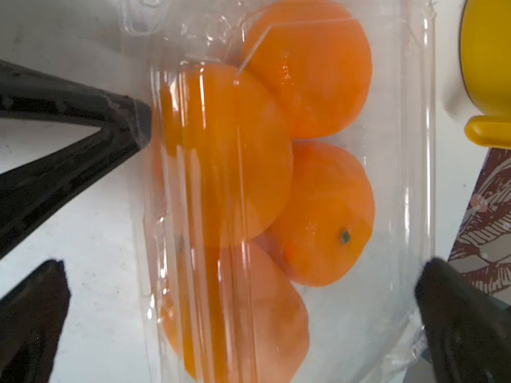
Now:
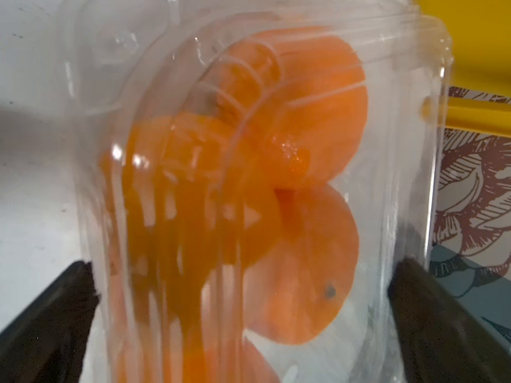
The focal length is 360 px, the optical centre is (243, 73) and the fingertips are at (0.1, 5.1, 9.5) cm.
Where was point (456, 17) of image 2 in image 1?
[499, 53]
